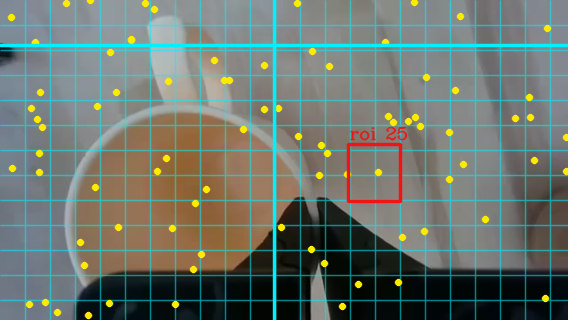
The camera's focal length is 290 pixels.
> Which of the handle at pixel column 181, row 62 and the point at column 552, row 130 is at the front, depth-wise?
The handle at pixel column 181, row 62 is nearer.
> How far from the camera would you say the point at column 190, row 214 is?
14.7 centimeters or so.
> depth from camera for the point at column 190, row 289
Looks like 3.6 centimeters.
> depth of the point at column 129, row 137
10.3 centimeters, roughly.
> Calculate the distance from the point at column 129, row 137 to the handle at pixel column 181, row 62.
Around 3.3 centimeters.
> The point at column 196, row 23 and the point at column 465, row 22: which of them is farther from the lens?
It would be the point at column 196, row 23.
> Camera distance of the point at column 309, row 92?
Depth: 17.8 centimeters.
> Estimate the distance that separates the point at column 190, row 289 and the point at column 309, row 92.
approx 15.6 centimeters
